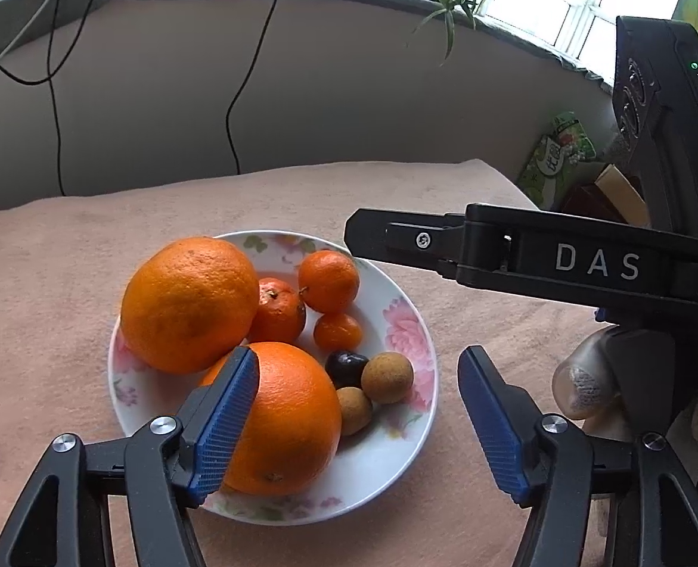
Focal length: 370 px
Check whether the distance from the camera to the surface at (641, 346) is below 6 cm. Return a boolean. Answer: false
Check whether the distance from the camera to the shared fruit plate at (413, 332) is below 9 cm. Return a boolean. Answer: false
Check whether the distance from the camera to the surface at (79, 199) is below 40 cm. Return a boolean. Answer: true
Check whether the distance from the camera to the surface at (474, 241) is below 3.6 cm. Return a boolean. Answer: false
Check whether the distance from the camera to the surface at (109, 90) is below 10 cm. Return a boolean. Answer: false
